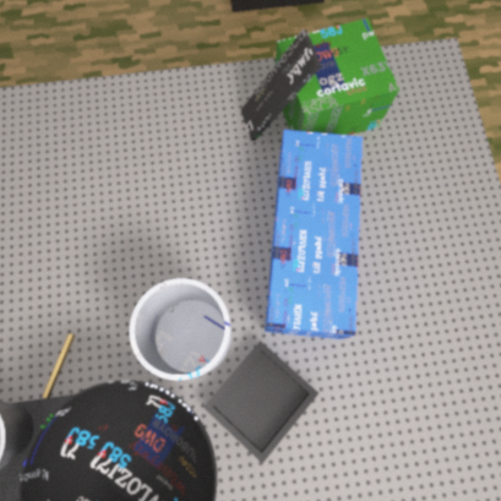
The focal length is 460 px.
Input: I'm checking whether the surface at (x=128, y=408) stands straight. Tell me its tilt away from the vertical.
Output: ~43°
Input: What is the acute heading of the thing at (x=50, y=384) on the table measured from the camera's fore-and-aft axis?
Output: ~15°
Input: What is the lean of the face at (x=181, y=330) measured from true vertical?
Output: ~90°
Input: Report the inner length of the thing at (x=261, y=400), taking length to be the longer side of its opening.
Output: ~0.074 metres
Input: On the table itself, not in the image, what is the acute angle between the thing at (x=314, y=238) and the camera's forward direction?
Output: ~2°
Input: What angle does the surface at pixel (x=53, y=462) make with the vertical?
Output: ~26°
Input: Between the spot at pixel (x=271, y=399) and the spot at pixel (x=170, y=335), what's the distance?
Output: ~0.125 metres
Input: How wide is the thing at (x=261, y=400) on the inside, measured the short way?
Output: ~0.065 metres
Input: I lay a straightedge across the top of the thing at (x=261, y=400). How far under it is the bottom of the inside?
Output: ~0.011 metres
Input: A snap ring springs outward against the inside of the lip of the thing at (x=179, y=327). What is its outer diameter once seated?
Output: ~0.079 metres
